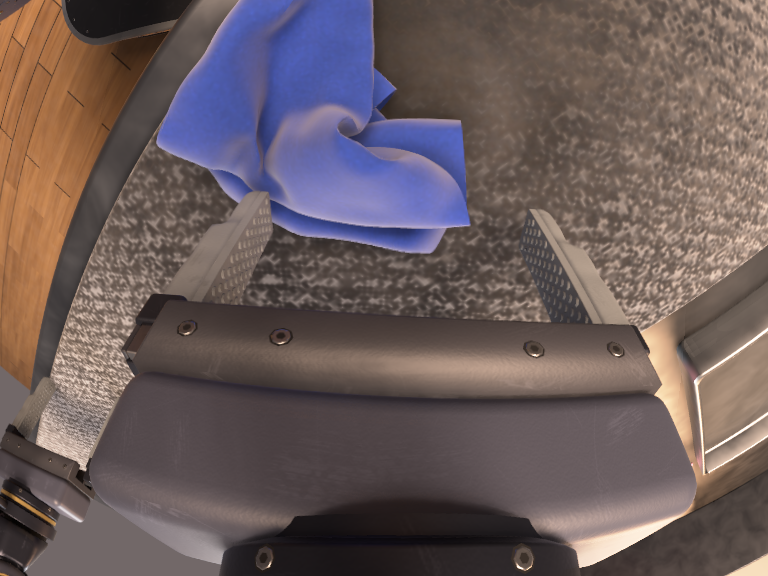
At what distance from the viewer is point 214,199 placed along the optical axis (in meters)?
0.18

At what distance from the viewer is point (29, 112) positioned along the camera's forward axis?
80.0 centimetres

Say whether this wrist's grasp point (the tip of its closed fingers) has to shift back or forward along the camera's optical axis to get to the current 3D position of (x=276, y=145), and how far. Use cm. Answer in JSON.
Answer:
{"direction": "back", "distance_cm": 2.5}

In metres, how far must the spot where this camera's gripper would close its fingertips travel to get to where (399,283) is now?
0.06

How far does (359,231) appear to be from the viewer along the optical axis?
0.561ft

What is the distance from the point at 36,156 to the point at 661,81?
160.2cm

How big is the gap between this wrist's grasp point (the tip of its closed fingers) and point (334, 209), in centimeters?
2.9

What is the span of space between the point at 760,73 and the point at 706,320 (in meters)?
0.20

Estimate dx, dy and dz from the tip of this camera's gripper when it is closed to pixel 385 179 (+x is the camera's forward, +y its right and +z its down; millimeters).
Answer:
(-36, -6, -6)

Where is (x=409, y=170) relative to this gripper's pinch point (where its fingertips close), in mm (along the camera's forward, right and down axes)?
(-35, 2, -10)

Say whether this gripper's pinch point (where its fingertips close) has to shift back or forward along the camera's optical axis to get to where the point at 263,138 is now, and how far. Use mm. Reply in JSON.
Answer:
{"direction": "back", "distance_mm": 19}

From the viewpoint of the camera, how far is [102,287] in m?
0.22

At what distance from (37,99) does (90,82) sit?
0.889 ft

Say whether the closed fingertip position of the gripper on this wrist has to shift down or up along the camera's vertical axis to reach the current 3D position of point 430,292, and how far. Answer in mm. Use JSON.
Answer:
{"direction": "down", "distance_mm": 33}

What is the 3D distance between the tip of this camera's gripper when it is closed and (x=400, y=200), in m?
0.03

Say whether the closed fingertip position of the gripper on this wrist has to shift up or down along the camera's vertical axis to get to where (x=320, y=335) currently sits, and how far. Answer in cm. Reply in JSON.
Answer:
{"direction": "down", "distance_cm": 3.9}

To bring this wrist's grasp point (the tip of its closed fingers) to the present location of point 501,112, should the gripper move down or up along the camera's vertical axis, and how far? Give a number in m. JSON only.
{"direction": "up", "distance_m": 0.046}

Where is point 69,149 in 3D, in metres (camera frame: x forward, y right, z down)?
(0.903, -1.028, -0.453)

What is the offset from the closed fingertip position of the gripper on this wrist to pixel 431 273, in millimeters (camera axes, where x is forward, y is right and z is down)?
(45, 19, 22)

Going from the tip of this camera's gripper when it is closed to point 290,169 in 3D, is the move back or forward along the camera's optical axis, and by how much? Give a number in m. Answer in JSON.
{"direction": "back", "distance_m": 0.027}
